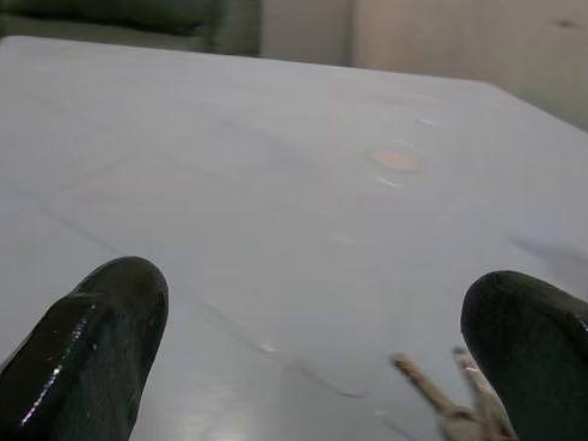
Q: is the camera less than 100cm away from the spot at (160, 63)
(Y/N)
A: Y
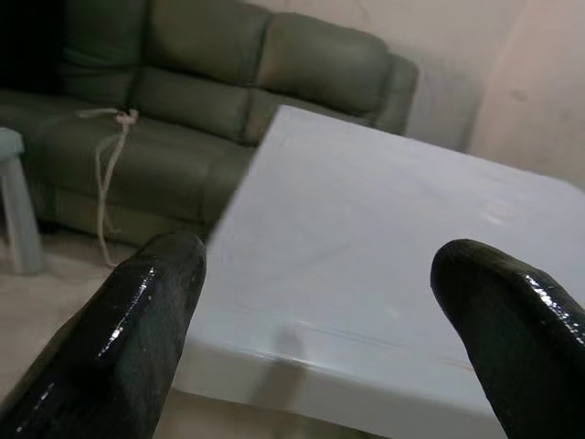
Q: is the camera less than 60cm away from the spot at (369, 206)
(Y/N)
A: Y
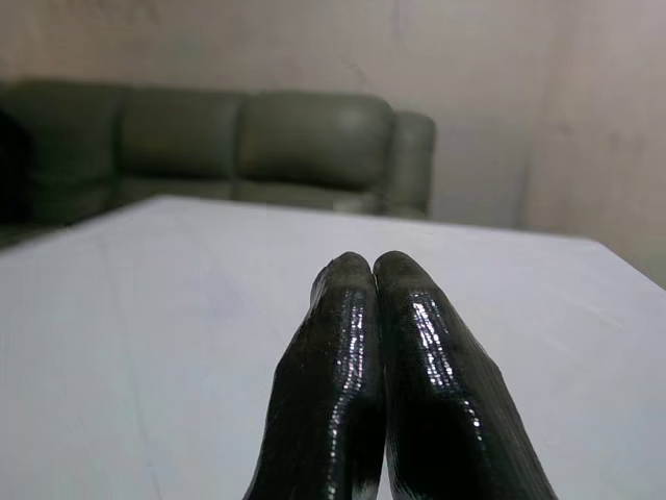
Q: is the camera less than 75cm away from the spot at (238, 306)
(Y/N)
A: Y
